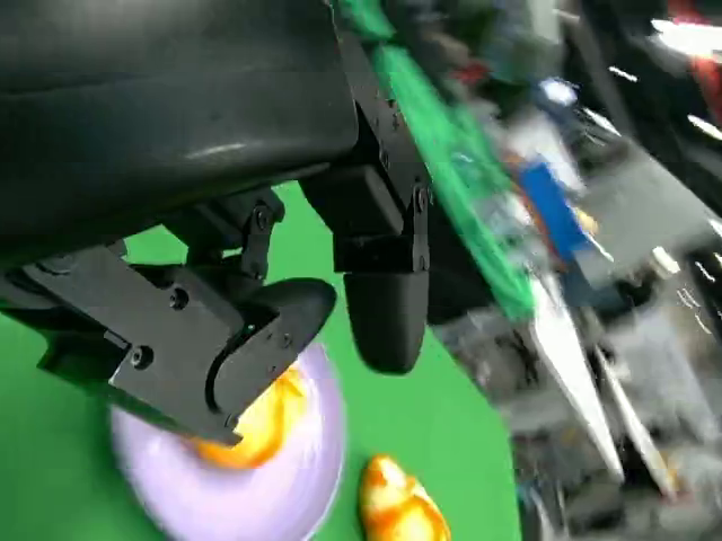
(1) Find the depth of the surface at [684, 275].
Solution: ~3511 mm.
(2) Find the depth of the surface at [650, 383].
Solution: ~3529 mm.
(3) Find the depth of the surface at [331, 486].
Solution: ~346 mm.
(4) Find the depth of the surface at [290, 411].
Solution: ~307 mm.
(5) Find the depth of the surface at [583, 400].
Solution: ~1231 mm.
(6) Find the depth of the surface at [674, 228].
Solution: ~1272 mm.
